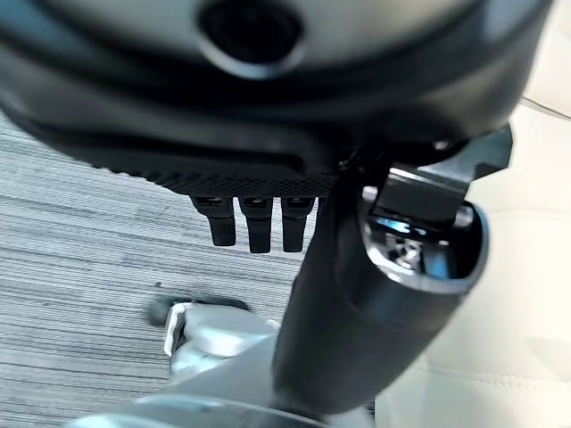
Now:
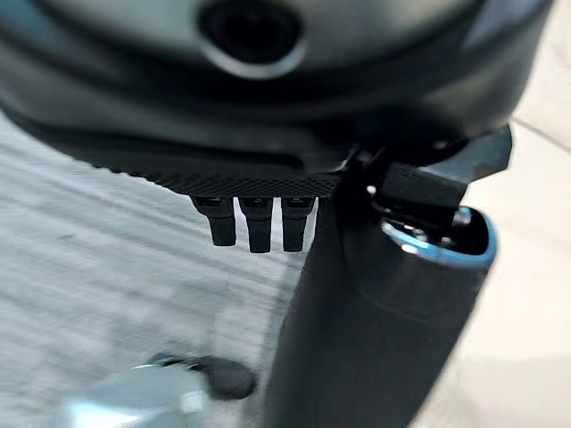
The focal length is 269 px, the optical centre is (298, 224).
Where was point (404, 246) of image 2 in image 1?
moved
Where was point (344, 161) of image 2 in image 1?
on the gripper
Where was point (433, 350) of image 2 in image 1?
on the gripper
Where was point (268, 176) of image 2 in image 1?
on the gripper
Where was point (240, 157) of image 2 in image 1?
on the gripper
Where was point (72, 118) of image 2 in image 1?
on the gripper
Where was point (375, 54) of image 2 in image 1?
on the gripper
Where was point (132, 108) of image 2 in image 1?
on the gripper
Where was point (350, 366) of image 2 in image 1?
on the gripper
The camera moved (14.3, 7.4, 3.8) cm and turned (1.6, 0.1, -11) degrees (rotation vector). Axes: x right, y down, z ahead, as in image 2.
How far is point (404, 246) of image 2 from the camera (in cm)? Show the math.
In image 1: it moved, so can't triangulate
Depth by eye ≈ 6.2 cm
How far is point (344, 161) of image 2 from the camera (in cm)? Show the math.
In image 1: it moves with the camera, so can't triangulate
Depth by eye ≈ 6.8 cm
